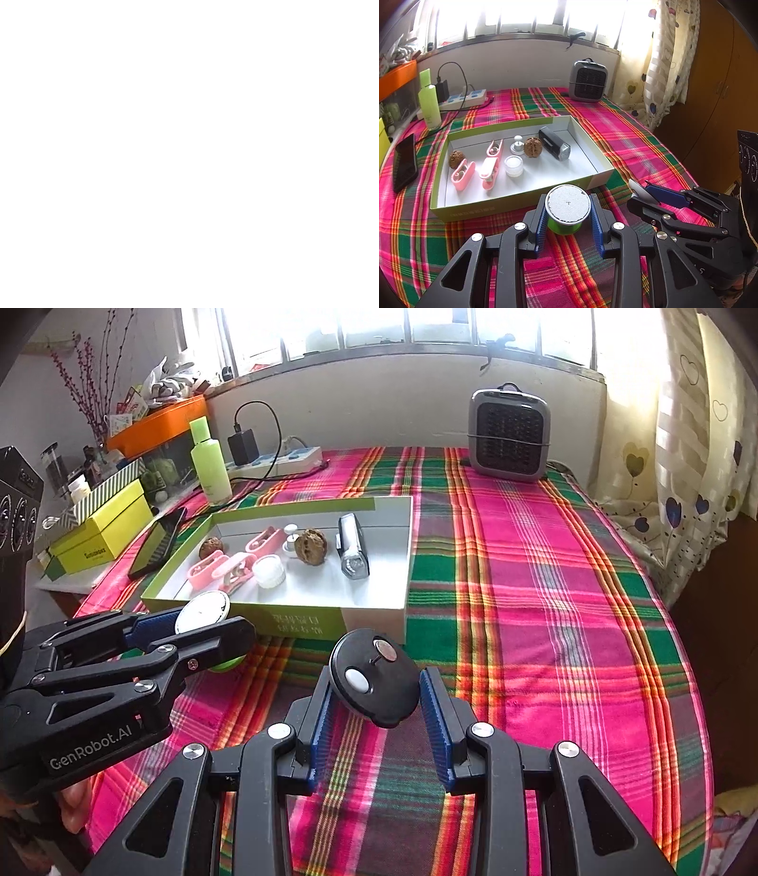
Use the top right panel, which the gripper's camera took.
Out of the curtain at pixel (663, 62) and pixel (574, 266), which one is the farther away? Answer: the curtain at pixel (663, 62)
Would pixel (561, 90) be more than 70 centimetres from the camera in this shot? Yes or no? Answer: no
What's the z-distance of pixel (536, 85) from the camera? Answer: around 55.8 centimetres
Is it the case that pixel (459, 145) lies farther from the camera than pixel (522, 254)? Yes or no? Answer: yes
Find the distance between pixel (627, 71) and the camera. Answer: around 57.6 centimetres
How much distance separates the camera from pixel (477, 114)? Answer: around 30.5 centimetres
